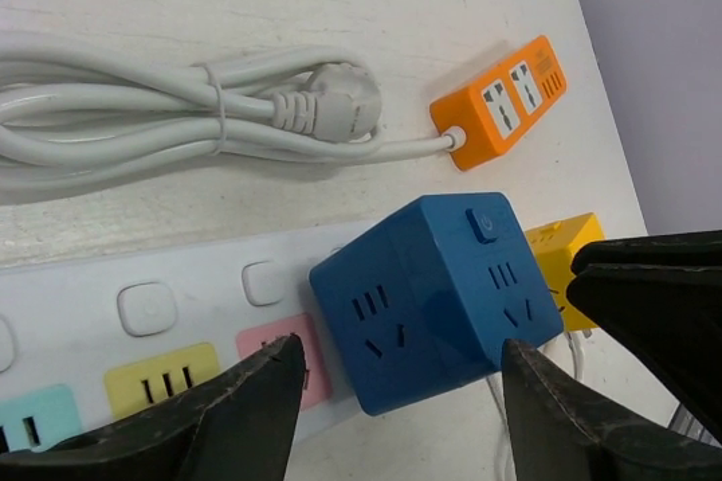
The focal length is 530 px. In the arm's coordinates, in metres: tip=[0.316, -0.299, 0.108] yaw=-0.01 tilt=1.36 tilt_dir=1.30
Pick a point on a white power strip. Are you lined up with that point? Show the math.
White power strip: pixel (94, 331)
Where the gripper would land, going straight down: (232, 384)
Offset right in the picture ≈ -0.060 m
Offset up in the picture ≈ 0.003 m
Picture right, in the arm's axes = (cos(yaw), sin(yaw)) = (cos(-0.01), sin(-0.01)) = (1.000, -0.010)
Picture up, in the arm's axes = (-sin(yaw), cos(yaw)) = (0.010, 1.000)
Move = offset right × picture right + offset up × picture up = -0.060 × (1.000, -0.010) + 0.003 × (0.010, 1.000) = (-0.060, 0.004) m
Target = tip + move = (0.316, -0.299) + (-0.060, 0.004) = (0.256, -0.295) m
Distance to move = √((-0.060)² + 0.004²) = 0.060 m
Lined up (within 0.02 m)? 0.060 ≥ 0.02, so no
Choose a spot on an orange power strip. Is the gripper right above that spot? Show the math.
Orange power strip: pixel (497, 109)
Where the gripper would land, going straight down: (232, 384)
Offset right in the picture ≈ 0.136 m
Offset up in the picture ≈ 0.190 m
Picture right, in the arm's axes = (cos(yaw), sin(yaw)) = (cos(-0.01), sin(-0.01)) = (1.000, -0.010)
Picture up, in the arm's axes = (-sin(yaw), cos(yaw)) = (0.010, 1.000)
Move = offset right × picture right + offset up × picture up = 0.136 × (1.000, -0.010) + 0.190 × (0.010, 1.000) = (0.138, 0.189) m
Target = tip + move = (0.316, -0.299) + (0.138, 0.189) = (0.454, -0.110) m
Distance to move = √(0.138² + 0.189²) = 0.234 m
Lined up (within 0.02 m)? 0.234 ≥ 0.02, so no
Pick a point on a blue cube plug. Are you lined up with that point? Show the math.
Blue cube plug: pixel (424, 297)
Where the gripper would land, going straight down: (232, 384)
Offset right in the picture ≈ 0.011 m
Offset up in the picture ≈ 0.018 m
Picture right, in the arm's axes = (cos(yaw), sin(yaw)) = (cos(-0.01), sin(-0.01)) = (1.000, -0.010)
Picture up, in the arm's axes = (-sin(yaw), cos(yaw)) = (0.010, 1.000)
Move = offset right × picture right + offset up × picture up = 0.011 × (1.000, -0.010) + 0.018 × (0.010, 1.000) = (0.011, 0.018) m
Target = tip + move = (0.316, -0.299) + (0.011, 0.018) = (0.327, -0.281) m
Distance to move = √(0.011² + 0.018²) = 0.021 m
Lined up (within 0.02 m)? 0.021 ≥ 0.02, so no
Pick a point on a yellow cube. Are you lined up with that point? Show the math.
Yellow cube: pixel (556, 241)
Where the gripper would land, going straight down: (232, 384)
Offset right in the picture ≈ 0.182 m
Offset up in the picture ≈ 0.110 m
Picture right, in the arm's axes = (cos(yaw), sin(yaw)) = (cos(-0.01), sin(-0.01)) = (1.000, -0.010)
Picture up, in the arm's axes = (-sin(yaw), cos(yaw)) = (0.010, 1.000)
Move = offset right × picture right + offset up × picture up = 0.182 × (1.000, -0.010) + 0.110 × (0.010, 1.000) = (0.183, 0.108) m
Target = tip + move = (0.316, -0.299) + (0.183, 0.108) = (0.499, -0.191) m
Distance to move = √(0.183² + 0.108²) = 0.212 m
Lined up (within 0.02 m)? 0.212 ≥ 0.02, so no
